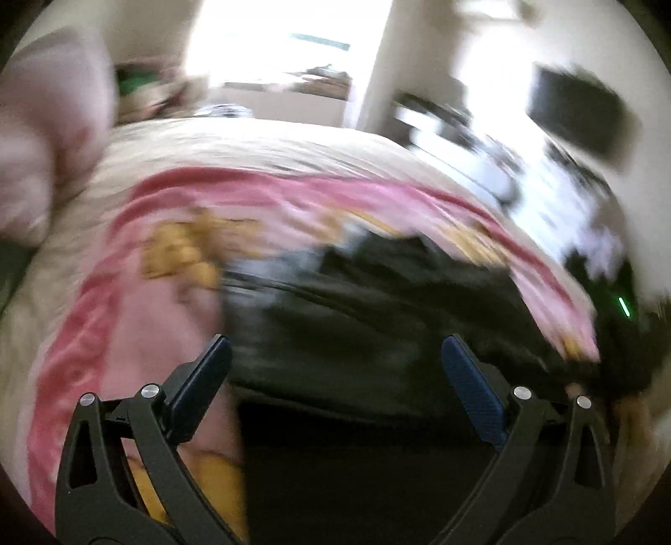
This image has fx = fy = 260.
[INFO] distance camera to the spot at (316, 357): 214 millimeters
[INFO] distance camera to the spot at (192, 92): 1628 millimeters
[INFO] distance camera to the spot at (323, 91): 2250 millimeters
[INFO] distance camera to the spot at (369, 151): 1075 millimeters
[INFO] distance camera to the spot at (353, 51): 2283 millimeters
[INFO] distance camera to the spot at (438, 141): 1892 millimeters
